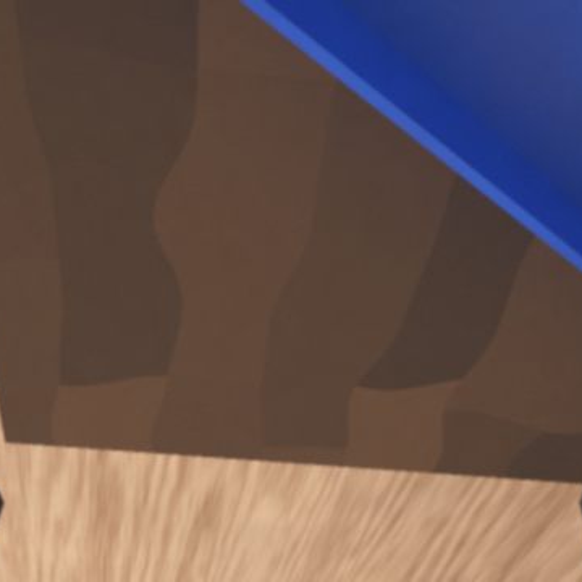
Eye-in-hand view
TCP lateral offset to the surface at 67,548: 9.6 centimetres to the left
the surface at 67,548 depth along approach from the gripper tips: 9.1 centimetres
